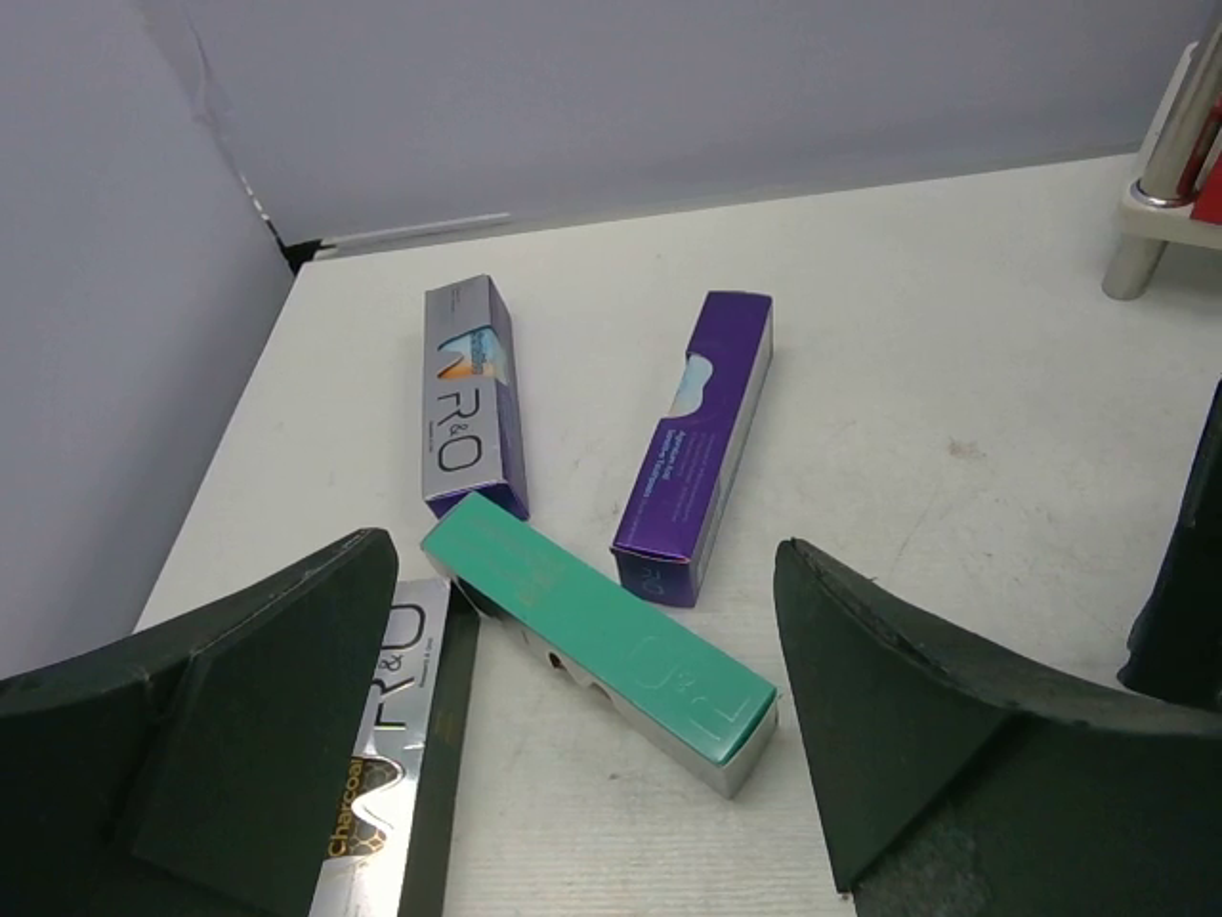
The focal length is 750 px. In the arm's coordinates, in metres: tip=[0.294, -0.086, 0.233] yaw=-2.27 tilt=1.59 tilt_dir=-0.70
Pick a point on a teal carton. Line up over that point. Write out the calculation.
Teal carton: pixel (694, 698)
Where the gripper would land: (687, 840)
Offset right in the picture ≈ 0.009 m
Offset up in the picture ≈ 0.040 m
Picture right, in the arm's axes = (cos(yaw), sin(yaw)) = (cos(-2.27), sin(-2.27)) = (-0.644, -0.765)
Picture up, in the arm's axes = (-sin(yaw), cos(yaw)) = (0.765, -0.644)
Move = offset right × picture right + offset up × picture up = 0.009 × (-0.644, -0.765) + 0.040 × (0.765, -0.644) = (0.025, -0.033) m
Target = tip + move = (0.294, -0.086) + (0.025, -0.033) = (0.319, -0.119) m
Length of the move = √(0.025² + (-0.033)²) = 0.041 m
Lined up already (within 0.02 m)? 0.041 ≥ 0.02, so no
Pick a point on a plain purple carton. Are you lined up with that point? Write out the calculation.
Plain purple carton: pixel (676, 505)
Where the gripper would land: (687, 840)
Offset right in the picture ≈ 0.007 m
Offset up in the picture ≈ 0.136 m
Picture right, in the arm's axes = (cos(yaw), sin(yaw)) = (cos(-2.27), sin(-2.27)) = (-0.644, -0.765)
Picture up, in the arm's axes = (-sin(yaw), cos(yaw)) = (0.765, -0.644)
Move = offset right × picture right + offset up × picture up = 0.007 × (-0.644, -0.765) + 0.136 × (0.765, -0.644) = (0.100, -0.093) m
Target = tip + move = (0.294, -0.086) + (0.100, -0.093) = (0.394, -0.179) m
Length of the move = √(0.100² + (-0.093)²) = 0.137 m
Lined up (within 0.02 m)? 0.137 ≥ 0.02, so no
